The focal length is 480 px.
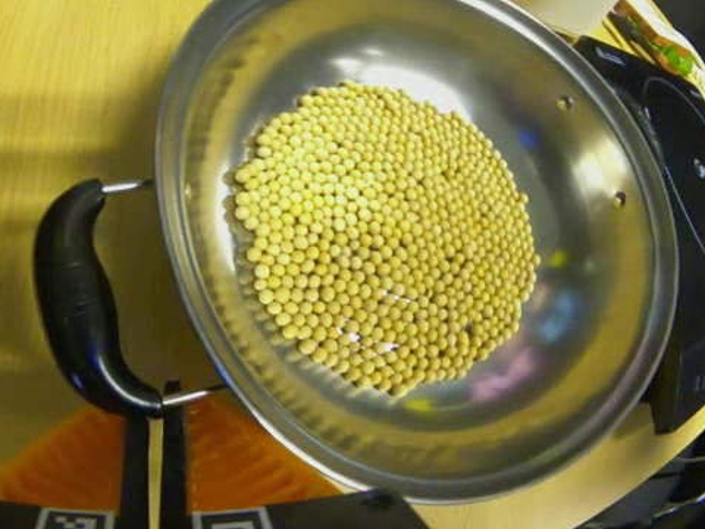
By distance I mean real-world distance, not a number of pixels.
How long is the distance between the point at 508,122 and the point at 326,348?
0.20m

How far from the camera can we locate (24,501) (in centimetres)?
7.1

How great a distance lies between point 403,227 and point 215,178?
10.1 cm

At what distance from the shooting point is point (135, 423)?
114mm

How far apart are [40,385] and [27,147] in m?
0.13

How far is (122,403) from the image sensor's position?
0.371ft

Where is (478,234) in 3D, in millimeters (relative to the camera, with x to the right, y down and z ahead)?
(73, -16, 267)

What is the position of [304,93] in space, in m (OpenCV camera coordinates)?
(-0.022, -0.104, 0.243)

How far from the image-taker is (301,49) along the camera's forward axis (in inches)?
9.02

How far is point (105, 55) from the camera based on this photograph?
8.35 inches

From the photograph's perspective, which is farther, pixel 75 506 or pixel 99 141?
pixel 99 141

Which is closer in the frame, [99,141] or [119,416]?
[119,416]

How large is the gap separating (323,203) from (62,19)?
19.9 centimetres

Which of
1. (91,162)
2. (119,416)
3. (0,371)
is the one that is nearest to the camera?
(119,416)

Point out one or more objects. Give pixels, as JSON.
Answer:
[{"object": "black induction cooktop", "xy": [698, 180]}]

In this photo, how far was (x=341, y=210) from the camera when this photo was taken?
0.23 m

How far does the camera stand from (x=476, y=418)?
0.727ft

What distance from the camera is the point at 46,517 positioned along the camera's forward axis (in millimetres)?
63
